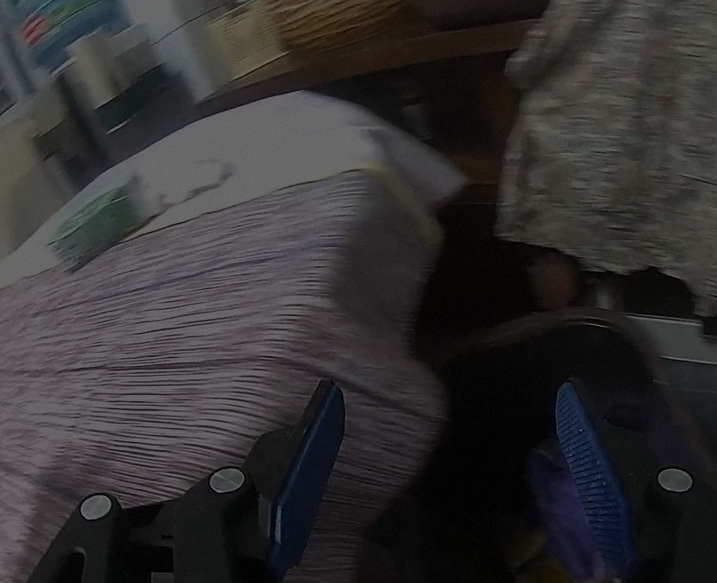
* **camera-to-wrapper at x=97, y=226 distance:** 406mm.
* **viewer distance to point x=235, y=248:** 304mm.
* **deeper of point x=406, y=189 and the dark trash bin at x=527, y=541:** The dark trash bin at x=527, y=541.
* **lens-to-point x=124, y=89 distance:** 904mm.
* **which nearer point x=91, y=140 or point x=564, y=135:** Point x=564, y=135.
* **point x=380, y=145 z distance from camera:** 345mm.
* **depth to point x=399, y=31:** 653mm.
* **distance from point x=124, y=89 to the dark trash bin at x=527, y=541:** 1107mm.
